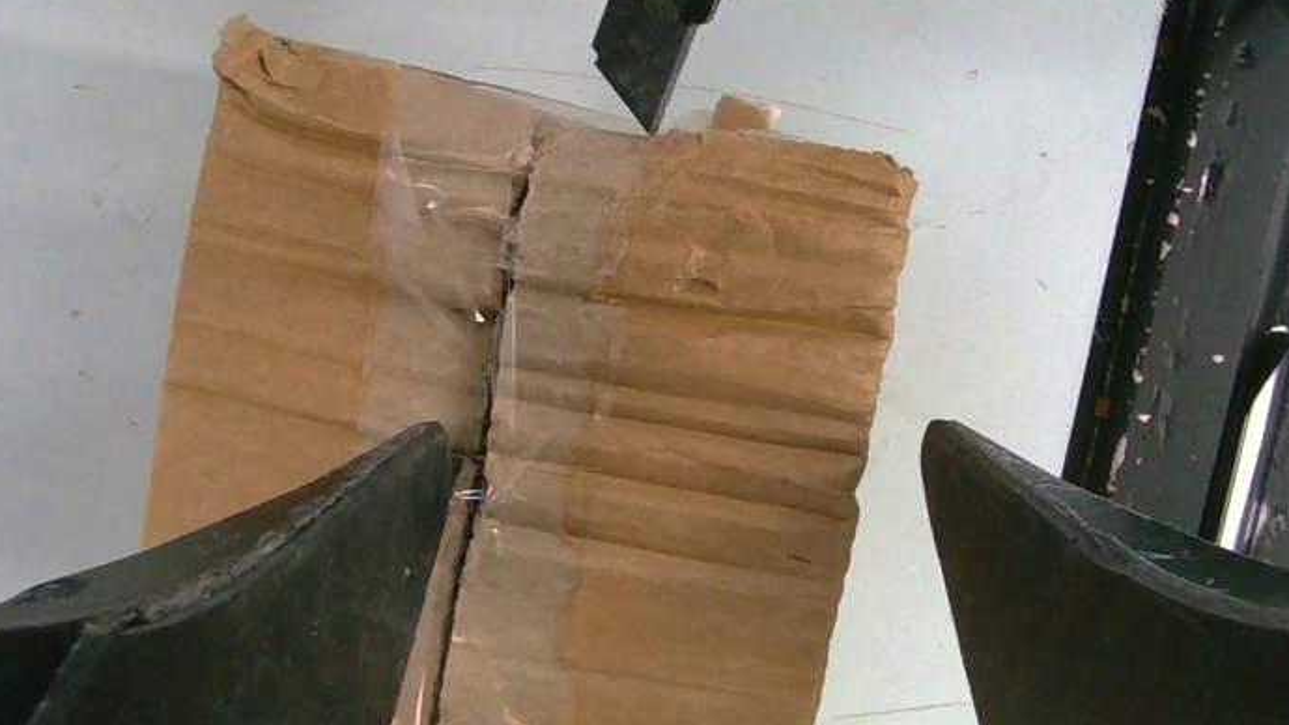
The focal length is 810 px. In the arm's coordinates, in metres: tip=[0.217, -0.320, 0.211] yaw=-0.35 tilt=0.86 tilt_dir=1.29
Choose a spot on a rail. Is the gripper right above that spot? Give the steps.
Rail: at (1282, 264)
Where the gripper would land: (688, 428)
Gap right in the image ≈ 0.229 m
Gap up in the image ≈ 0.043 m
Image right, in the arm's axes = (cos(yaw), sin(yaw)) = (cos(-0.35), sin(-0.35)) = (0.939, -0.343)
Image up, in the arm's axes = (-sin(yaw), cos(yaw)) = (0.343, 0.939)
Move = gap right * image right + gap up * image up = 0.229 * (0.939, -0.343) + 0.043 * (0.343, 0.939) = (0.230, -0.038) m
Goal = tip + move = (0.217, -0.320) + (0.230, -0.038) = (0.447, -0.358) m
Distance to move = sqrt(0.230^2 + (-0.038)^2) = 0.233 m
Lined up (within 0.02 m)? 0.233 >= 0.02, so no
